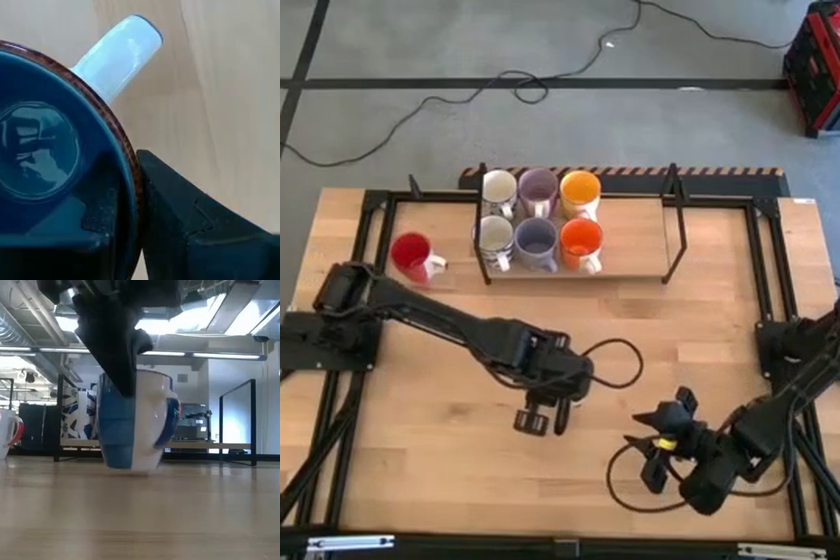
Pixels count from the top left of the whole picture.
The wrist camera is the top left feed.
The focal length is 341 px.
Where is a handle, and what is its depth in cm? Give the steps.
Location: (115, 53)
Edges: (102, 38), (138, 71)
Size in the image = √((138 - 102)² + (71 - 38)²) = 49 px
True size ≈ 1.6 cm
Depth = focal length · true size / size in the image = 341 · 1.6 / 49 = 11.1 cm
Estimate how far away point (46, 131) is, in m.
0.160
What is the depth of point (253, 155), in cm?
19.3
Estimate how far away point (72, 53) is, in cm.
19.2
